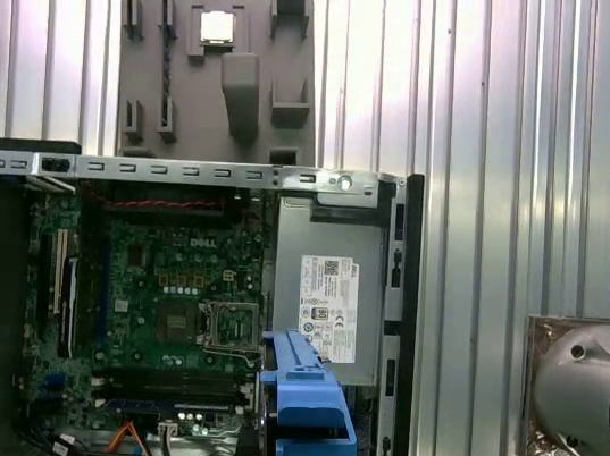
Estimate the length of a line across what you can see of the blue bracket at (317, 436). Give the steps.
True size ≈ 2.1 cm
Endpoints: (276, 440), (353, 433)
Size in the image = √((353 − 276)² + (440 − 433)²) = 77 px
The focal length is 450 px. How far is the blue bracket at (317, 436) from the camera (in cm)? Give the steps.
Distance = focal length × true size ÷ size in the image = 450 × 2.1 ÷ 77 = 12.3 cm
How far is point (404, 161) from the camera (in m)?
0.50
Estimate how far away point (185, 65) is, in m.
0.48
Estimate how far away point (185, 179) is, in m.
0.31
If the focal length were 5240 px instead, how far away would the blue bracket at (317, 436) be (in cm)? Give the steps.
Distance = focal length × true size ÷ size in the image = 5240 × 2.1 ÷ 77 = 142.9 cm
